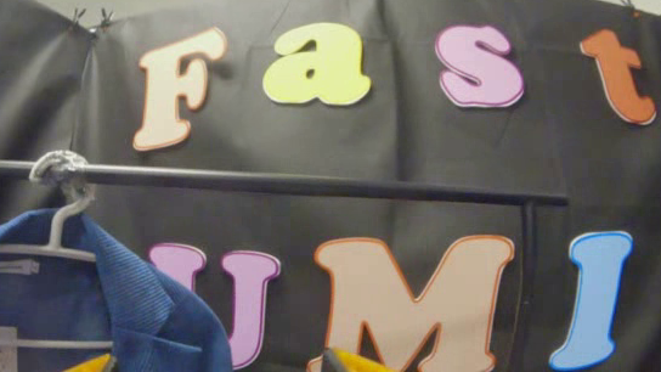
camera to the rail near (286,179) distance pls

316 mm

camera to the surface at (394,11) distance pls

838 mm

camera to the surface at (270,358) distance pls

668 mm

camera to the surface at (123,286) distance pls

281 mm

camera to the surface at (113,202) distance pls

822 mm

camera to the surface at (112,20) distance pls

1025 mm

